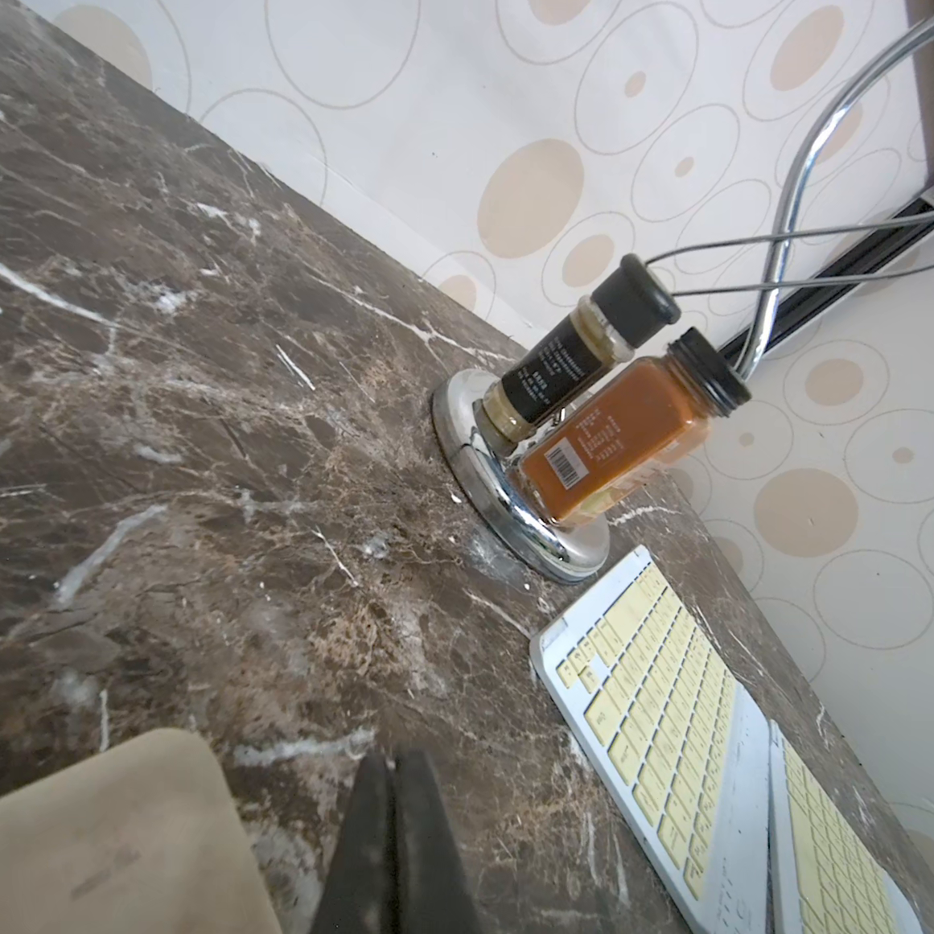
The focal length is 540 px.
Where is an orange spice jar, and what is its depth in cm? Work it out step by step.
Pixel: (645, 421)
Opposite edges: (597, 394), (657, 468)
Span in the image = √((657 - 597)² + (468 - 394)²) = 95 px
True span ≈ 4.4 cm
Depth = focal length × true span / span in the image = 540 × 4.4 / 95 = 25.0 cm
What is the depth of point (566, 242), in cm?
54.9
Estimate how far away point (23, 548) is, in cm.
12.9
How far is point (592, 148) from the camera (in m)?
0.48
